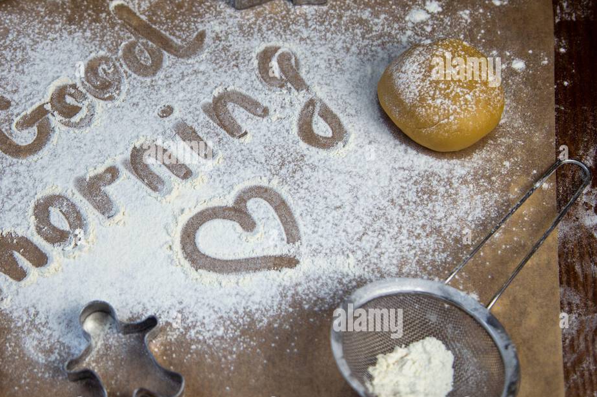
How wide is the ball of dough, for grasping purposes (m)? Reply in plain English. 0.07 m, roughly.
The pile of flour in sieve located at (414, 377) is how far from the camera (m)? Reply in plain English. 0.49 m from the camera.
